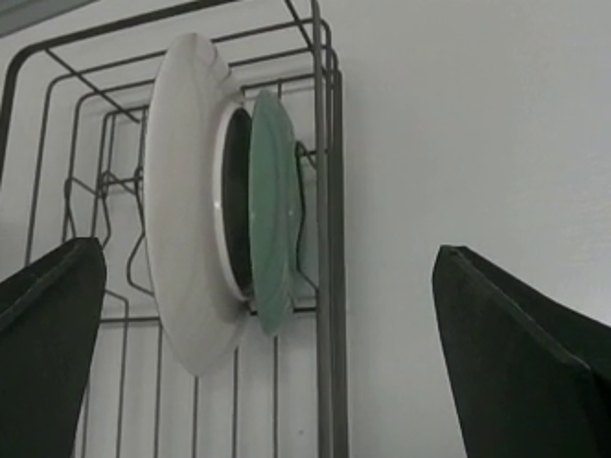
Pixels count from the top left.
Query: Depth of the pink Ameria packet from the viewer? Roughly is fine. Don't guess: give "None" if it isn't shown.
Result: None
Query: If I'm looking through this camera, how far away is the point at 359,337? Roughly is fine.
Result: 19 in
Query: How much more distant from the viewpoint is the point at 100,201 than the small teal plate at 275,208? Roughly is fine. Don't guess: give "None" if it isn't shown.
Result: 8 in
